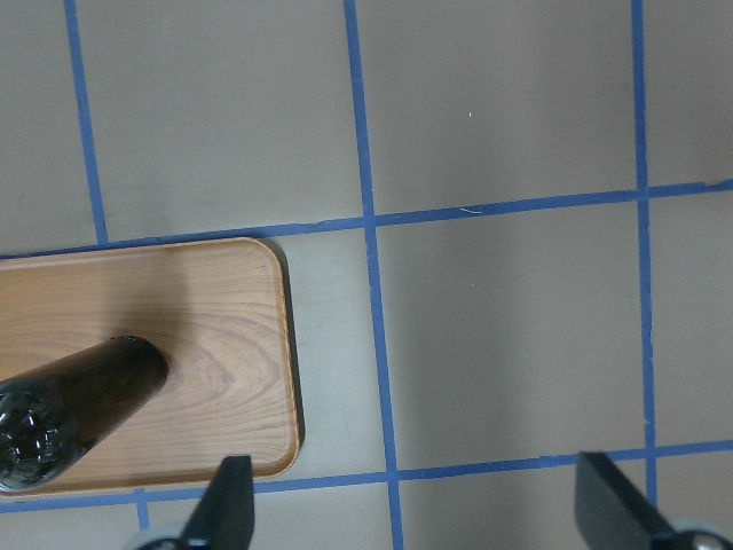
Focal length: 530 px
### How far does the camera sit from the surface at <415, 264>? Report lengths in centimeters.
Maybe 48.2 cm.

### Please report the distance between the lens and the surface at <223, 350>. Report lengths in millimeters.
Maybe 492 mm.

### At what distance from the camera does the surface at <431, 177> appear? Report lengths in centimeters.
I'd say 47.3 cm.

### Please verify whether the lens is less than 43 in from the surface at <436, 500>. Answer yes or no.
yes

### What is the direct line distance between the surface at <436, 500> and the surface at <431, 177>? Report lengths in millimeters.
I get 304 mm.

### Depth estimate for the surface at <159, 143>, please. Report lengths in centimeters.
It's roughly 47.4 cm from the lens.

